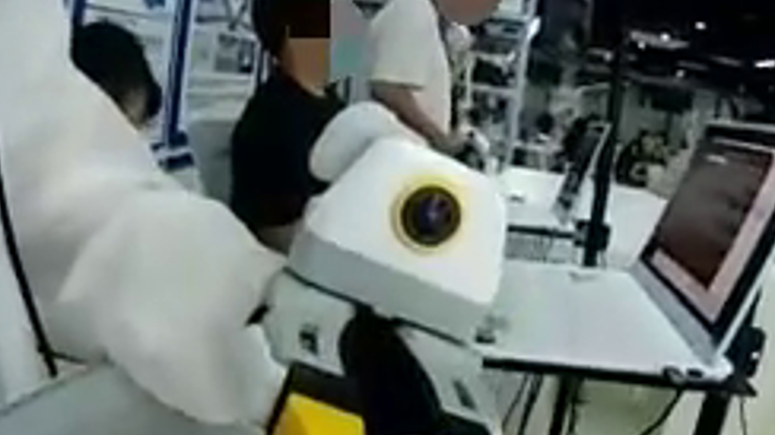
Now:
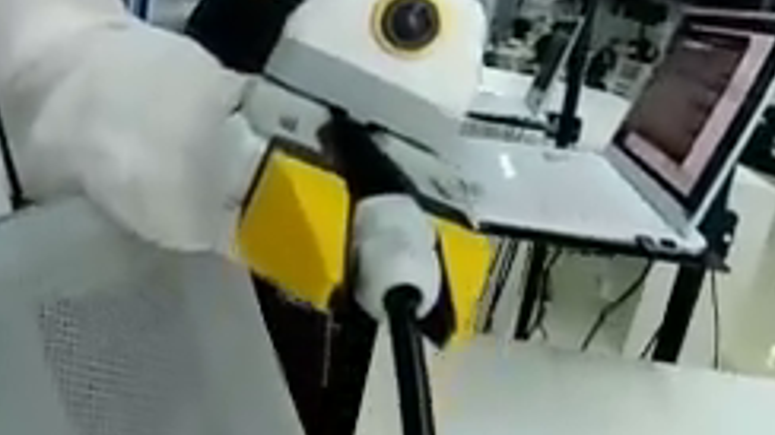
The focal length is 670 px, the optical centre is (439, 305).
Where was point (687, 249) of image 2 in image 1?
[714, 377]
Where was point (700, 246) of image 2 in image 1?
[726, 372]
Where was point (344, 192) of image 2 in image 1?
[361, 434]
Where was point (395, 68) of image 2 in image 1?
[416, 262]
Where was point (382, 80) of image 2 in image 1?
[404, 274]
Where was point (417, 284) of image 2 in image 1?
out of view
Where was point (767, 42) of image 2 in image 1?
out of view
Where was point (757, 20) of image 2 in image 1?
out of view
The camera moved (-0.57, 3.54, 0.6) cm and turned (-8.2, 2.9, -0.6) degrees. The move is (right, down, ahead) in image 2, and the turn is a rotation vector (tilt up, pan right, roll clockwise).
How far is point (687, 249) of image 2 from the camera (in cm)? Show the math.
In image 1: (714, 377)
Lens distortion: too large to triangulate
Depth by eye ≈ 60.3 cm
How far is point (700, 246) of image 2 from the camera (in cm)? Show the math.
In image 1: (726, 372)
Lens distortion: too large to triangulate
Depth by eye ≈ 60.8 cm
